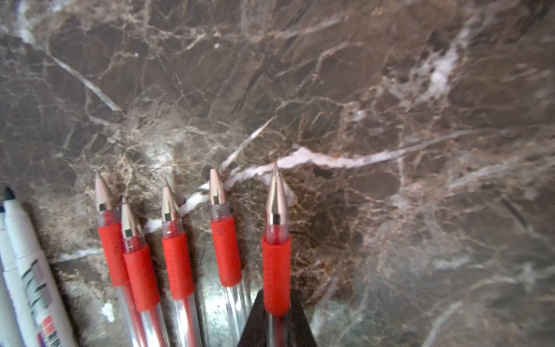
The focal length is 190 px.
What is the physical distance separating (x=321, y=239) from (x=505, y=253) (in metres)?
0.08

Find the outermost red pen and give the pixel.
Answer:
[276,258]

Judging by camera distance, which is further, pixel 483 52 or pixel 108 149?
pixel 108 149

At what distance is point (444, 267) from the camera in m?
0.09

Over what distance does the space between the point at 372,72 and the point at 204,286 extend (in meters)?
0.13

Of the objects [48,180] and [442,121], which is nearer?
[442,121]

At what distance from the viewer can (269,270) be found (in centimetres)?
7.1

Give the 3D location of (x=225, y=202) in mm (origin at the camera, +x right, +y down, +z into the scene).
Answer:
(-23, 13, 90)

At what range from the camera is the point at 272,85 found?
0.09 meters

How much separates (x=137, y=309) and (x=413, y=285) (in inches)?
5.47

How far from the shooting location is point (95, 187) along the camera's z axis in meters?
0.10

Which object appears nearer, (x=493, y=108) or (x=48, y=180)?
(x=493, y=108)

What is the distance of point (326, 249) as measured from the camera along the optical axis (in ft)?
0.31

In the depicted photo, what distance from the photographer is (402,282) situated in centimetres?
9.1

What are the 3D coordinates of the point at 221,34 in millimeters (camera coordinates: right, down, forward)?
(-24, -59, 88)

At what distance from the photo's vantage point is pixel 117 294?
0.11 m

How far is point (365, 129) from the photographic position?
0.09m

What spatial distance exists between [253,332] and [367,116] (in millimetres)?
90
